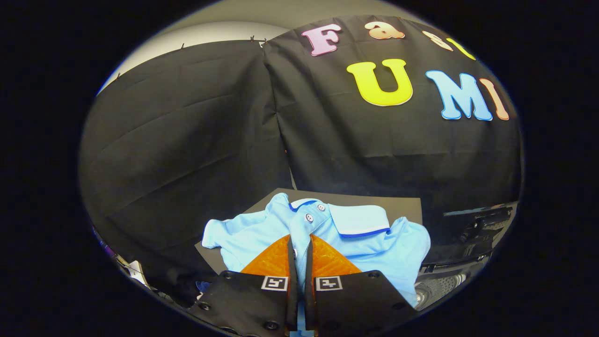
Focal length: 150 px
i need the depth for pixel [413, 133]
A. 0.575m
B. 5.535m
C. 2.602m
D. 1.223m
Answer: A
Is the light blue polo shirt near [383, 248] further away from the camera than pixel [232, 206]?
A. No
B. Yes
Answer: A
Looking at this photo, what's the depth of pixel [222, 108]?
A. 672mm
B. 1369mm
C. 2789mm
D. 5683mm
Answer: A
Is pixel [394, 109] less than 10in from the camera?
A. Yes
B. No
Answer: B
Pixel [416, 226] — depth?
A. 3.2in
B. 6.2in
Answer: B
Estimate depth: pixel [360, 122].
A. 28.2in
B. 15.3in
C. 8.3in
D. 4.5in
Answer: A
